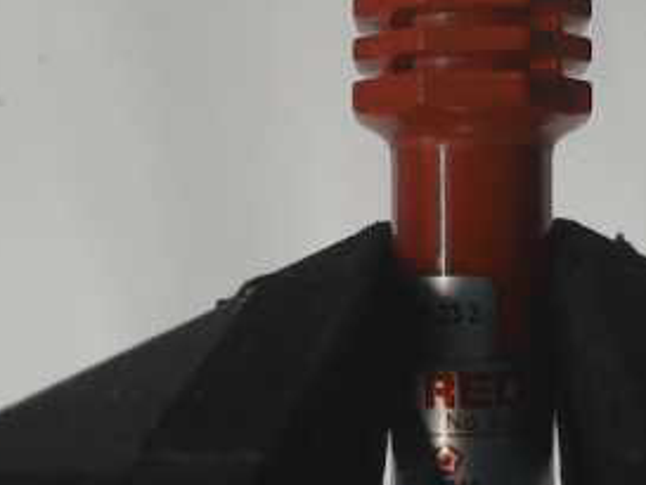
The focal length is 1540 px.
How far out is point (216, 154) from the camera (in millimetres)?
223

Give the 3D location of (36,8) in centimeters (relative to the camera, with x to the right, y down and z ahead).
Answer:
(-4.0, -3.3, 22.0)

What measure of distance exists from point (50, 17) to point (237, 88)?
0.091 feet

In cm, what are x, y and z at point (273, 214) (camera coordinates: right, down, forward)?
(-0.7, -0.4, 22.4)

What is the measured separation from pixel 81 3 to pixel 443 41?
0.086m

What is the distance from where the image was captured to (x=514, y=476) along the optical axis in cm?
14.8

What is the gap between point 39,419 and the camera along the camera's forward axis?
0.319 ft

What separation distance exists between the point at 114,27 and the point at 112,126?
0.047 ft

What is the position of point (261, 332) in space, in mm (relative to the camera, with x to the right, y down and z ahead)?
(-4, 7, 114)

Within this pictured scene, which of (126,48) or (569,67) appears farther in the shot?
(126,48)

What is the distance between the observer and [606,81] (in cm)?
21.4

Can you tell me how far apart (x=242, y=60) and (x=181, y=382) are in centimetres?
12.0

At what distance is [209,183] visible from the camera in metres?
0.224

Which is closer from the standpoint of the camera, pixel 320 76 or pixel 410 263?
pixel 410 263

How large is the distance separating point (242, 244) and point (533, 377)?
84 mm

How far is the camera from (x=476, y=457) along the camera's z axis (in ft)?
0.484

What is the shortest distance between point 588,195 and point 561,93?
70 millimetres

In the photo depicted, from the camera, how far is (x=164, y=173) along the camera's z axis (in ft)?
0.737

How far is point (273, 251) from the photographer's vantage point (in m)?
0.226

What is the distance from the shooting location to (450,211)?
150 millimetres
